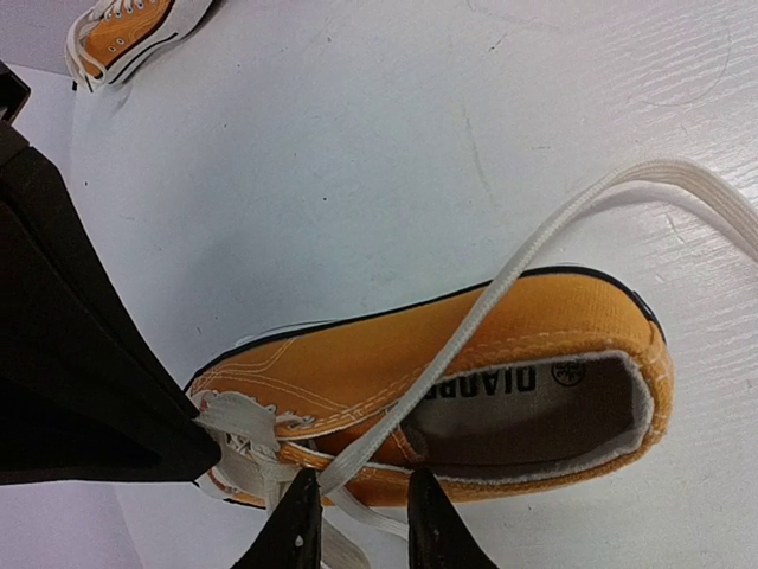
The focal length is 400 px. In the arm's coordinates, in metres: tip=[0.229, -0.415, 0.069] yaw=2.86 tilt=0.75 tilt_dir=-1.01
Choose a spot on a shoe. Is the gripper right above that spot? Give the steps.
Shoe: pixel (116, 34)
Spot straight below the gripper: (392, 467)
Offset right in the picture ~ -0.271 m
Offset up in the picture ~ 0.269 m
Picture right, in the arm's axes = (cos(yaw), sin(yaw)) = (cos(2.86), sin(2.86)) = (-0.961, 0.278)
Picture up, in the arm's axes = (-sin(yaw), cos(yaw)) = (-0.278, -0.961)
Move = offset right * picture right + offset up * picture up = -0.271 * (-0.961, 0.278) + 0.269 * (-0.278, -0.961) = (0.186, -0.334) m
New position = tip + move = (0.229, -0.415) + (0.186, -0.334) = (0.415, -0.749) m
Length of the move = sqrt(0.186**2 + (-0.334)**2) = 0.382 m
Lined up (within 0.02 m)? 0.382 >= 0.02, so no
